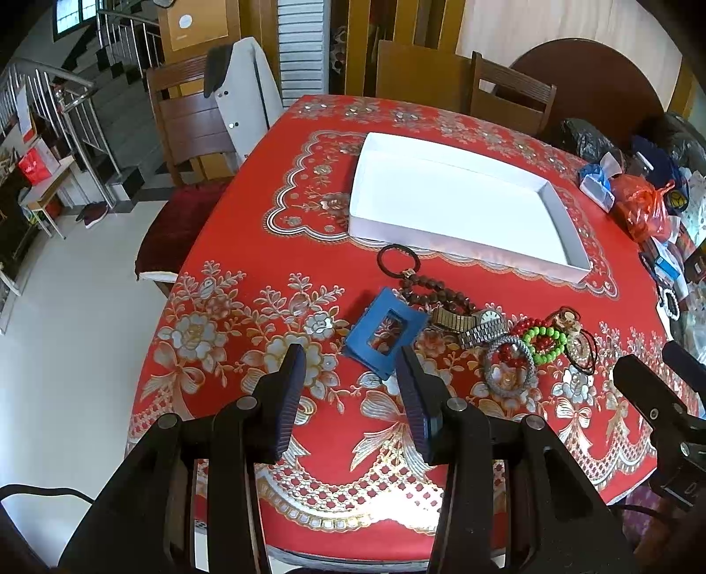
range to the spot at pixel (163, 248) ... 689 mm.
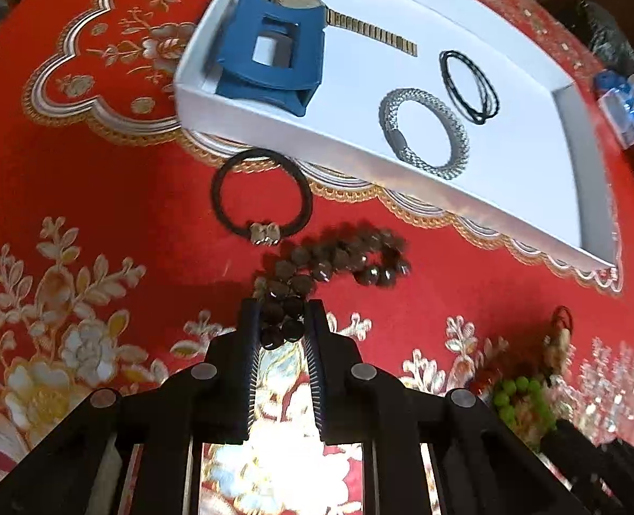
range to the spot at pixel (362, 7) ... 189 mm.
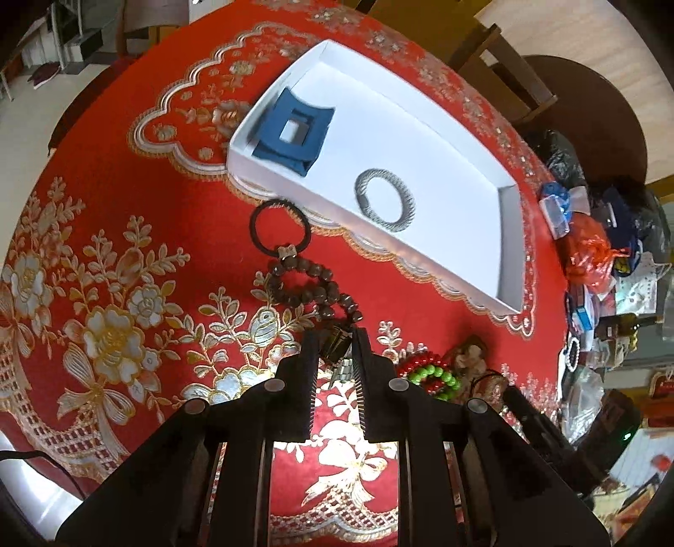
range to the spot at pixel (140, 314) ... 133 mm.
